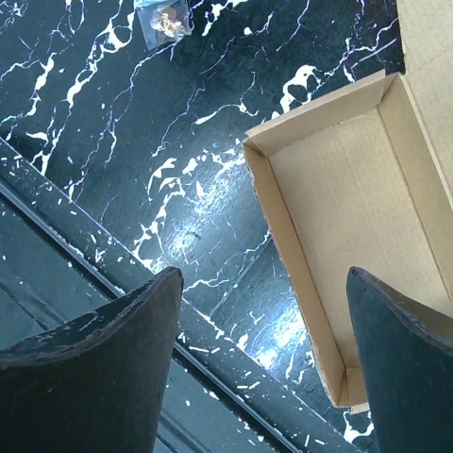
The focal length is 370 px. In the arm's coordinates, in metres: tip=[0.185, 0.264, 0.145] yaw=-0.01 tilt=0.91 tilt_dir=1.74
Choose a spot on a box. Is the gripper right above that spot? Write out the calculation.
Box: pixel (422, 178)
Spot straight below the gripper: (303, 262)
Offset right in the image ≈ 0.076 m
Offset up in the image ≈ 0.054 m
Image right, in the arm's axes = (cos(yaw), sin(yaw)) = (cos(-0.01), sin(-0.01)) = (1.000, -0.010)
Image up, in the arm's axes = (-sin(yaw), cos(yaw)) = (0.010, 1.000)
Move = offset right × image right + offset up × image up = 0.076 × (1.000, -0.010) + 0.054 × (0.010, 1.000) = (0.077, 0.053) m
Target = tip + move = (0.185, 0.264) + (0.077, 0.053) = (0.262, 0.317) m
Distance to move = √(0.077² + 0.053²) = 0.093 m
Lined up (within 0.02 m)? 0.093 ≥ 0.02, so no
